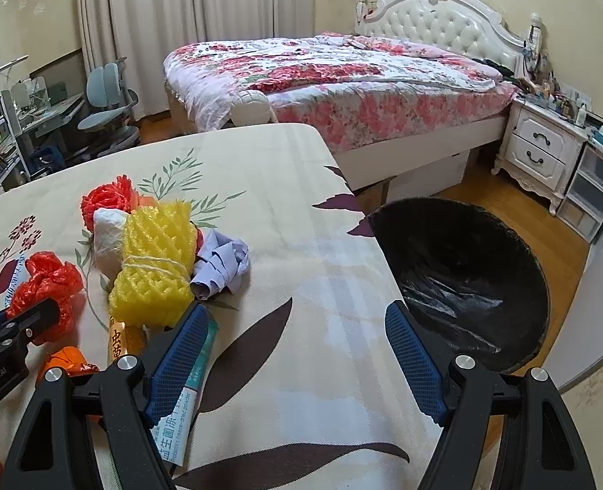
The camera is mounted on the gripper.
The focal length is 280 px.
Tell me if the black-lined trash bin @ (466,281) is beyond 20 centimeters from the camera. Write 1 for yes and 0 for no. 1
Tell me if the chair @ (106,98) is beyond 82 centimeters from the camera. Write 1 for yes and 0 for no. 1
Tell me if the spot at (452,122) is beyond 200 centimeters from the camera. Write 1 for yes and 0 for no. 0
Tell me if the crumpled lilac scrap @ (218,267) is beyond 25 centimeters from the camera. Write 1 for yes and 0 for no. 0
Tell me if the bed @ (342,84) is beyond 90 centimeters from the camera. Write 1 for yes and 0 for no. 0
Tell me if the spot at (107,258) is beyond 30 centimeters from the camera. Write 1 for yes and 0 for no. 0
